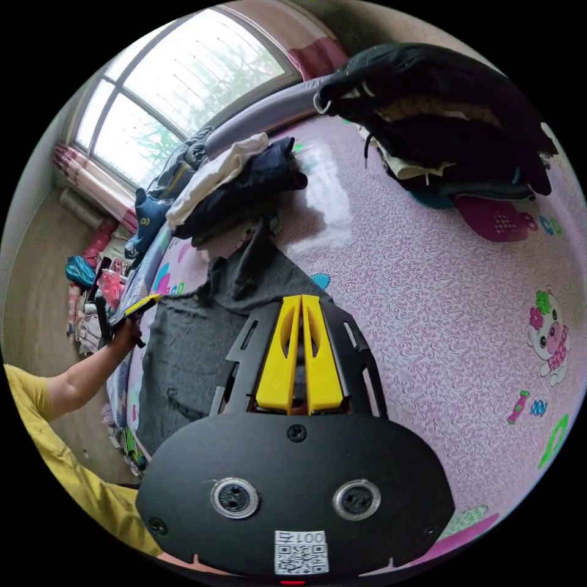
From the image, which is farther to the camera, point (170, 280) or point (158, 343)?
point (170, 280)

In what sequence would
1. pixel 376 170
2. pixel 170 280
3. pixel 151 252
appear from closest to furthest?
1. pixel 376 170
2. pixel 170 280
3. pixel 151 252

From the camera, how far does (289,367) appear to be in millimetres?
71

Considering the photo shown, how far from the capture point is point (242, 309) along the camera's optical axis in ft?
0.82

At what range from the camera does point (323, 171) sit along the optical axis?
30.9cm

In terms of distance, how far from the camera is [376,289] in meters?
0.18

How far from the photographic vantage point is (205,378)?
244mm

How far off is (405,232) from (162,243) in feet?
3.02

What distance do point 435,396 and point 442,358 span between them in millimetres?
37

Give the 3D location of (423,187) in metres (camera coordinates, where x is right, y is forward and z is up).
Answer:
(0.170, 0.161, 0.147)

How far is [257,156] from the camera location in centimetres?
25.3

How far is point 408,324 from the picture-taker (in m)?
0.15

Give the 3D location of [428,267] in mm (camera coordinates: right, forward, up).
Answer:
(149, 158, 35)

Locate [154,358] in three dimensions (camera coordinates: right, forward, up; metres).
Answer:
(-0.388, 0.363, -0.162)

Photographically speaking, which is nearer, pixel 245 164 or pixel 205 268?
pixel 245 164

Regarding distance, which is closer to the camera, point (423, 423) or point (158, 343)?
point (423, 423)

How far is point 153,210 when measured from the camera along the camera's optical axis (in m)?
0.73

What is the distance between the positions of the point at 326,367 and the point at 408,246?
18.8cm

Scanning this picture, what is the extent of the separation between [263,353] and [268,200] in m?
0.30

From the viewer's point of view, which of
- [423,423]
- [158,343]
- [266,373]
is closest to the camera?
[266,373]

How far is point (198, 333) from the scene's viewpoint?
291 mm

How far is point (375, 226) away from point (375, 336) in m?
0.15

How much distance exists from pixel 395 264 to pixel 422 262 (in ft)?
0.11
